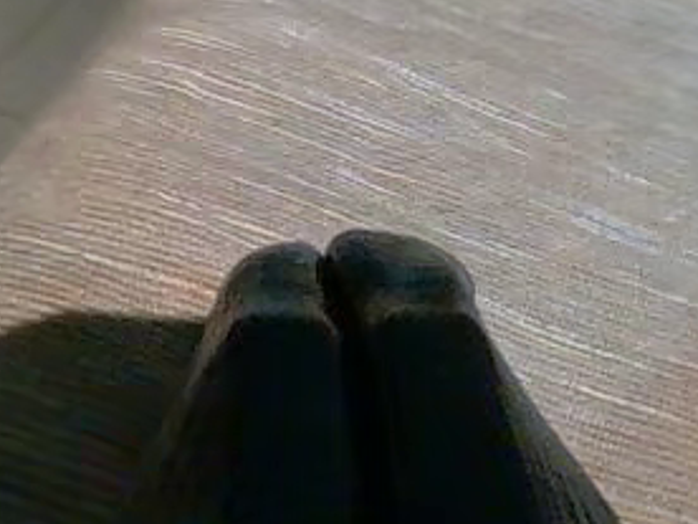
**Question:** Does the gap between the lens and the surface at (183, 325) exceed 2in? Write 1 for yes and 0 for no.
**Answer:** 1

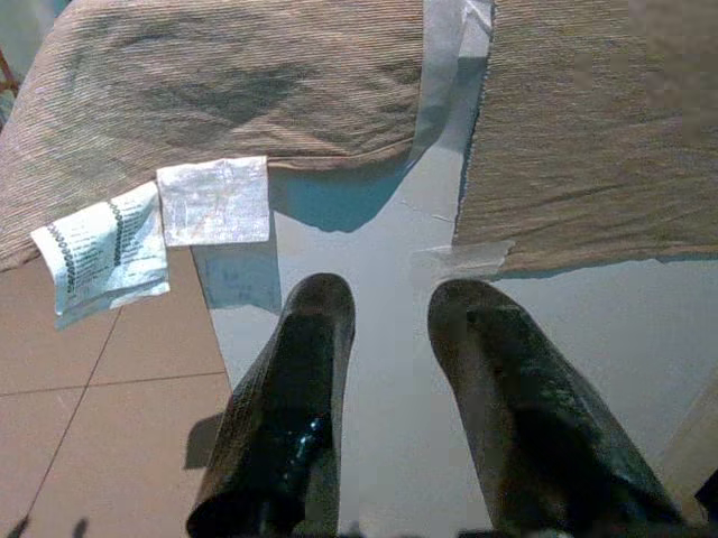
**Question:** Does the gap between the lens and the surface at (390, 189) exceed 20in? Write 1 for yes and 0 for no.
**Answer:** 0

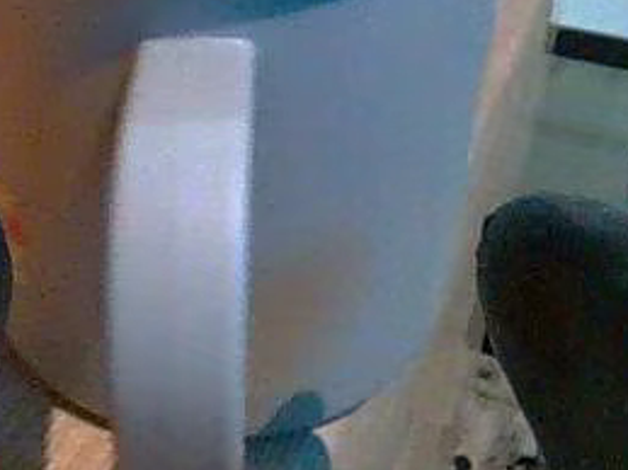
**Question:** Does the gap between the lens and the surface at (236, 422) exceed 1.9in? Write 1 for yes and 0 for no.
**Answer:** 1

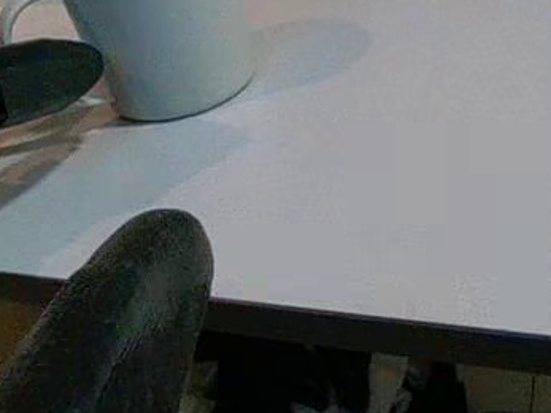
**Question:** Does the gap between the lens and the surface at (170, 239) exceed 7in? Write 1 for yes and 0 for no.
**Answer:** 0

